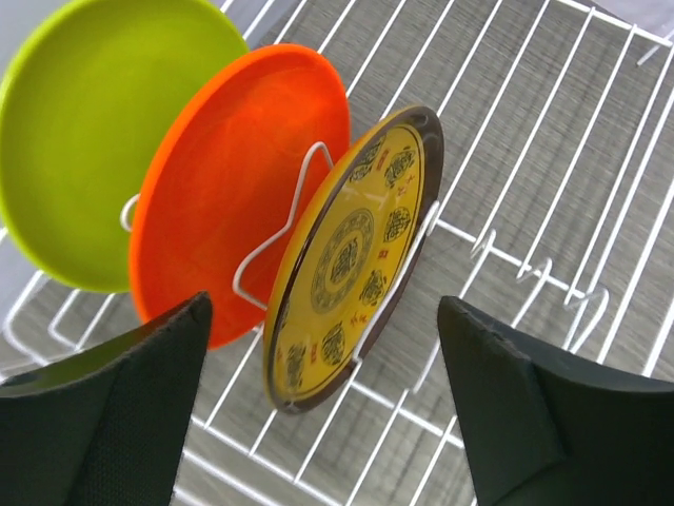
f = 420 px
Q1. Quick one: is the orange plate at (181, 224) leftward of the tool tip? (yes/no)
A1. Yes

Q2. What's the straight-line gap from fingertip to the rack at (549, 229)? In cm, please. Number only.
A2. 19.3

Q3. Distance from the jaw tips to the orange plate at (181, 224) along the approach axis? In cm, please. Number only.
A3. 3.1

